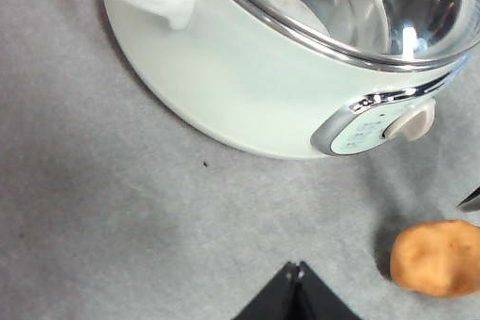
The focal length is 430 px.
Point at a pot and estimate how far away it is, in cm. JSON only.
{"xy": [261, 87], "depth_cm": 23.2}
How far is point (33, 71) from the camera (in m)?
0.282
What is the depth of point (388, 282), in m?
0.339
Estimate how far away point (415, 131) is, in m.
0.293
